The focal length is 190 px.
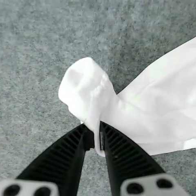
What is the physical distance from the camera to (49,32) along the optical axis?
156 millimetres

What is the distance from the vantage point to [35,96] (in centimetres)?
17.7

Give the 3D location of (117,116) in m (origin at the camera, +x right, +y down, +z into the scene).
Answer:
(0.017, 0.016, 0.158)

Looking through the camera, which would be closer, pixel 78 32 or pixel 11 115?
pixel 78 32

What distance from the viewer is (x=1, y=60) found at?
0.17 m

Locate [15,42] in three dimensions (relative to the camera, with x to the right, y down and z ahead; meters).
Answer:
(-0.070, -0.047, 0.161)

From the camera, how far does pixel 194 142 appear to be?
16.7 cm

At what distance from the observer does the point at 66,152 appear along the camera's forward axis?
3.87 inches

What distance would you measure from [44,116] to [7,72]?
52 mm

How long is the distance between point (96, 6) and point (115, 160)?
0.12 meters

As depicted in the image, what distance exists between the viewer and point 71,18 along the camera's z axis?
151mm

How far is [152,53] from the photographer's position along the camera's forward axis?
0.16 metres

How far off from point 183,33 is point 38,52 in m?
0.12

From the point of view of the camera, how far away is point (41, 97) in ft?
0.58

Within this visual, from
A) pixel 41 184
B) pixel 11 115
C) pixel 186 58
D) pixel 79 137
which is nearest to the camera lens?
pixel 41 184

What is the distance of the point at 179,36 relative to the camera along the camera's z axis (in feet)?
0.50

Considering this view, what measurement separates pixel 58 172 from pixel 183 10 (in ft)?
0.48

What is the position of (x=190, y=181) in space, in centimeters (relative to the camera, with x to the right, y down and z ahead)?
(10.0, 9.0, 20.1)

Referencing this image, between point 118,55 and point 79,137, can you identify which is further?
point 118,55

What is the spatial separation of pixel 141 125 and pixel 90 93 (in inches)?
2.26

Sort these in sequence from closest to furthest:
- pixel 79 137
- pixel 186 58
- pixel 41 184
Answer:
pixel 41 184 < pixel 79 137 < pixel 186 58

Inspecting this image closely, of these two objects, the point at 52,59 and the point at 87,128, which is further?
the point at 52,59

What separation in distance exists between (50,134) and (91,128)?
78 mm
